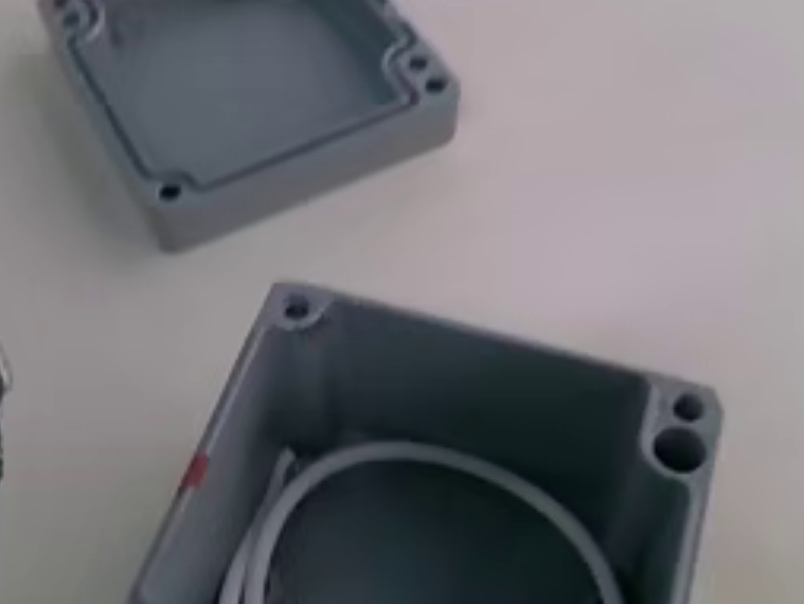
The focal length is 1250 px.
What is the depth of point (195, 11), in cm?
29.0
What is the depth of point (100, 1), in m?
0.281
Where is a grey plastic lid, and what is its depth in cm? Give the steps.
Pixel: (249, 74)
Endpoints: (95, 130), (392, 9)
Size in the image = √((392 - 95)² + (130 - 9)²) = 321 px
Actual size ≈ 7.1 cm
Depth = focal length · actual size / size in the image = 1250 · 7.1 / 321 = 27.6 cm
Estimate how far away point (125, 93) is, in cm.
27.0
